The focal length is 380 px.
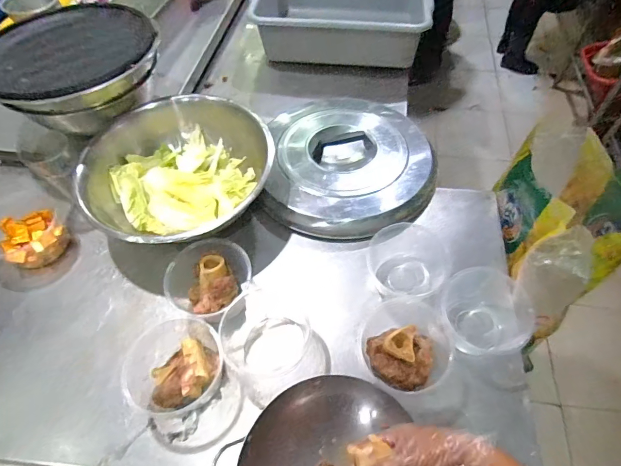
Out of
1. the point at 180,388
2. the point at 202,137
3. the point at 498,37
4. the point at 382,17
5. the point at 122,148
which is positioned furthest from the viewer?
the point at 498,37

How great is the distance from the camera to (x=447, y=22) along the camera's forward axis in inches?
77.81

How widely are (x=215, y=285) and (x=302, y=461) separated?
30.8cm

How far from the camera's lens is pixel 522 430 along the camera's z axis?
1.863 ft

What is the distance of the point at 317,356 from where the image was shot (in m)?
0.657

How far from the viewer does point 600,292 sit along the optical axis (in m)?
1.422

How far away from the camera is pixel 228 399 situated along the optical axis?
2.102ft

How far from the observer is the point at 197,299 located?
71.1 centimetres

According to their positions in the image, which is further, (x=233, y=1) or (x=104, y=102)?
(x=233, y=1)

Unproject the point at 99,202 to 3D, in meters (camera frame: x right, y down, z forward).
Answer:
(-0.423, -0.062, 0.804)

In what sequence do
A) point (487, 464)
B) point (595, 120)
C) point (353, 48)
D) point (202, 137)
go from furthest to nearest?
point (595, 120), point (353, 48), point (202, 137), point (487, 464)

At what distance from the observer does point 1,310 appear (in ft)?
2.474

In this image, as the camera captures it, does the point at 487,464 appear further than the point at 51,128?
No

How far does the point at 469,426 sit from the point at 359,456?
23.0 centimetres

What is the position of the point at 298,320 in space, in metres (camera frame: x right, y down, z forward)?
(-0.020, 0.160, 0.697)

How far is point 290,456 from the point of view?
0.551 metres

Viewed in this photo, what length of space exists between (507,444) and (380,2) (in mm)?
1296

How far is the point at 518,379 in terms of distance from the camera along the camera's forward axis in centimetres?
59.8

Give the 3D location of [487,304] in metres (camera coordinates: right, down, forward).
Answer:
(0.323, 0.130, 0.660)

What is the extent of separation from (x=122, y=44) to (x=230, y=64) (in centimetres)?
35.5

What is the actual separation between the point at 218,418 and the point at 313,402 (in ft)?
0.545

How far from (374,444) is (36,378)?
62.4cm
